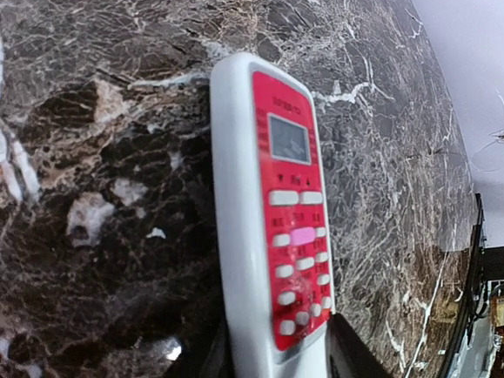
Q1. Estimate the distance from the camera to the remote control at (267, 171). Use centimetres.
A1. Around 9.4 centimeters.

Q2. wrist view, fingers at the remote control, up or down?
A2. In the picture, up.

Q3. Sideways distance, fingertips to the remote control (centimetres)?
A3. 0.4 centimeters to the left, approximately.

